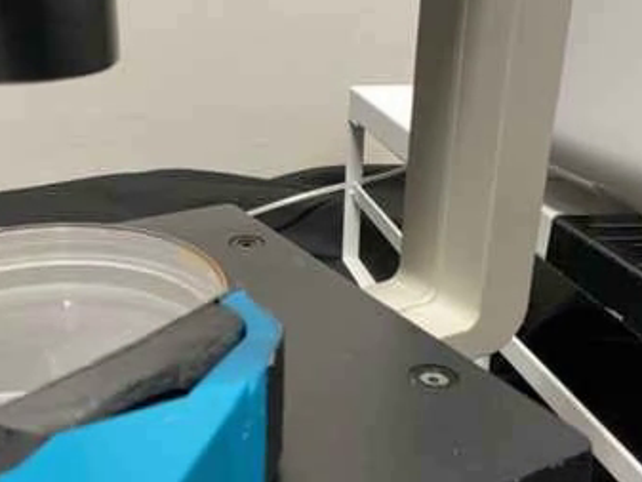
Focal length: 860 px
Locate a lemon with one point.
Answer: Lemon not found
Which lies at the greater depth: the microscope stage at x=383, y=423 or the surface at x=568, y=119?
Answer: surface at x=568, y=119
